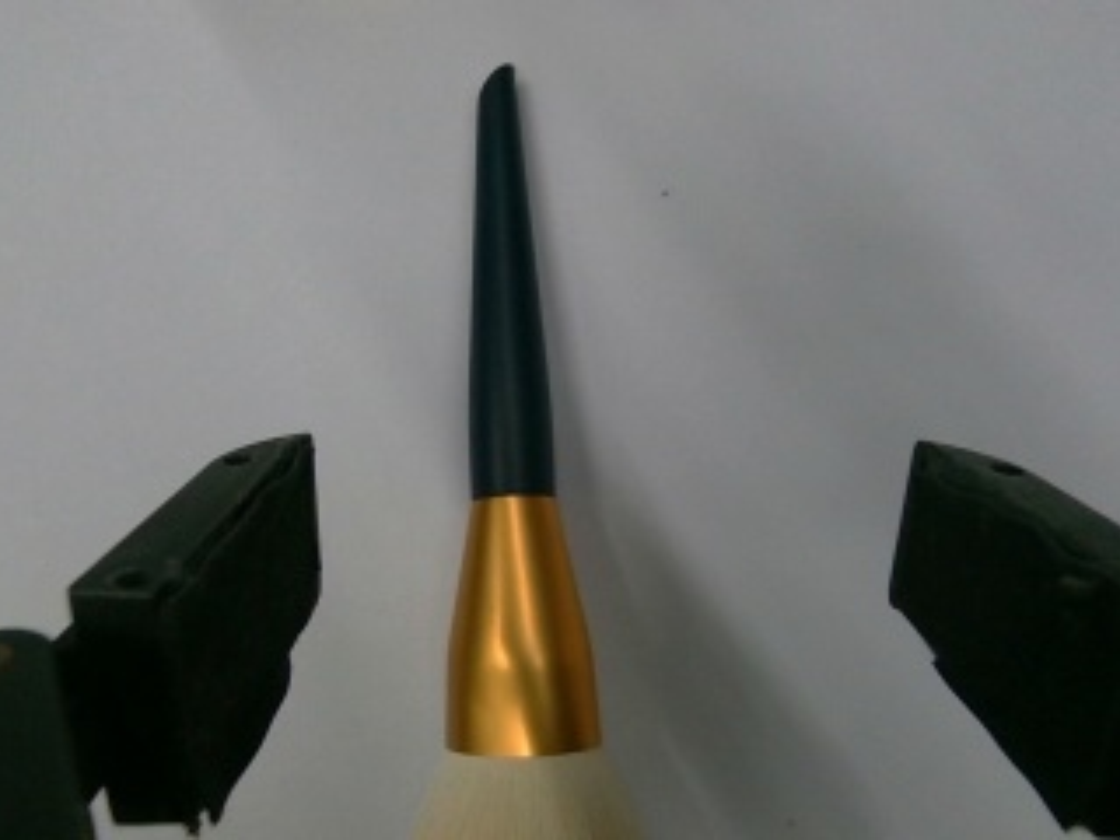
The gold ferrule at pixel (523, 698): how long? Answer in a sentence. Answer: The true length of the gold ferrule at pixel (523, 698), not its pixel size, is 4.5 cm.
